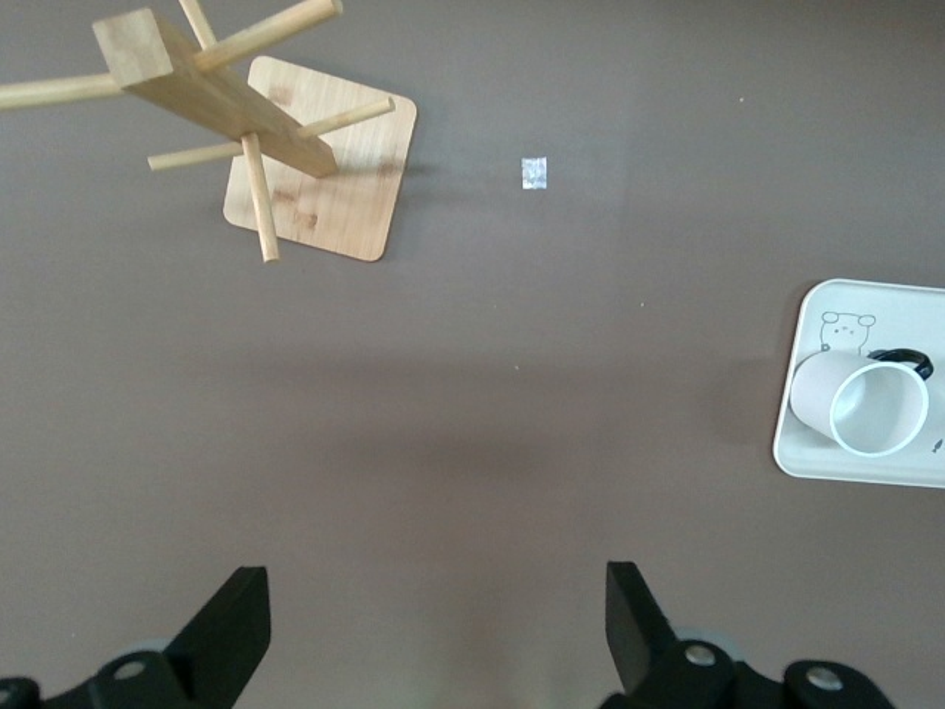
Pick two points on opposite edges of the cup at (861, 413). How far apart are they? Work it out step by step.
Physical size ≈ 10.0 cm
Edges: (861, 356), (861, 455)
Size in pixels = 455 - 356 = 99 px
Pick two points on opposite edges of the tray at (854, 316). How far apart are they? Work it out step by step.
Physical size ≈ 22.0 cm
Edges: (858, 480), (872, 283)
Size in pixels = √((872 - 858)² + (480 - 283)²) = 197 px
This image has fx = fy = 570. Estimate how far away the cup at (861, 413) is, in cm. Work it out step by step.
Depth = focal length · physical size / size in pixels = 570 · 10.0 / 99 = 57.6 cm
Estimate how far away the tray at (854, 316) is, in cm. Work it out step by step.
Depth = focal length · physical size / size in pixels = 570 · 22.0 / 197 = 63.7 cm
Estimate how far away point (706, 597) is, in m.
0.663
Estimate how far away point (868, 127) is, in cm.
56.9
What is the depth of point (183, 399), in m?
0.601
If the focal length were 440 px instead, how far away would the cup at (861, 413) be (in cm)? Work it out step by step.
Depth = focal length · physical size / size in pixels = 440 · 10.0 / 99 = 44.4 cm
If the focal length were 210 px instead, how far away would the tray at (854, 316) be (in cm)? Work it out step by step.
Depth = focal length · physical size / size in pixels = 210 · 22.0 / 197 = 23.5 cm
